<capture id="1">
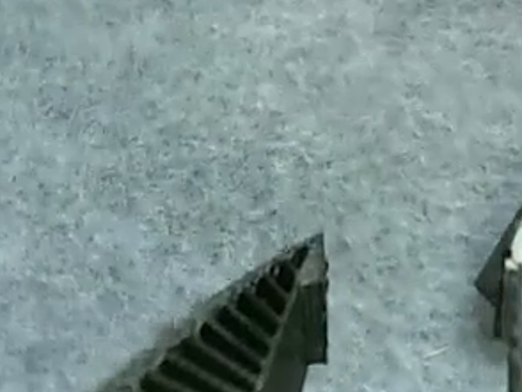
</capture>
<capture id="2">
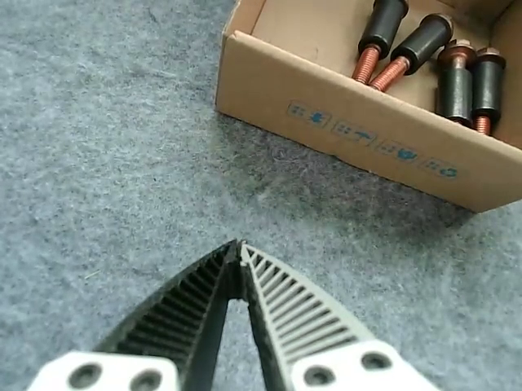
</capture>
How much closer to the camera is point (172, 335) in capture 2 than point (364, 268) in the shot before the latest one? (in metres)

0.103 m

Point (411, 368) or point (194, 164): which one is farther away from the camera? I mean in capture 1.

Point (194, 164)

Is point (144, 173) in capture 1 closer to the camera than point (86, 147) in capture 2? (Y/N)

N

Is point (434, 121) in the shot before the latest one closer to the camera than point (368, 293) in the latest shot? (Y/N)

N

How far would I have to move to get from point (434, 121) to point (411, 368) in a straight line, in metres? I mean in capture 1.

0.062 m

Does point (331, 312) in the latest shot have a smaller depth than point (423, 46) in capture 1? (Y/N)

Y

